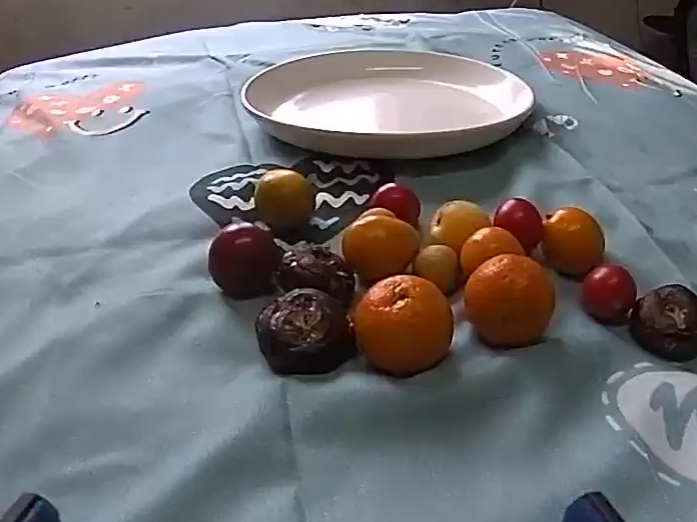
1. How far is the white plate from me, looking through this camera? Answer in cm.
54.9 centimetres
2. In the real world, how wide is the dark brown wrinkled fruit seen at <305, 334>? Answer in cm.
4.4 centimetres
3. Range to the small red tomato seen at <606, 289>? Answer in cm.
29.4 centimetres
4. i need the depth for the dark brown wrinkled fruit seen at <305, 334>
Answer in cm.
28.1 centimetres
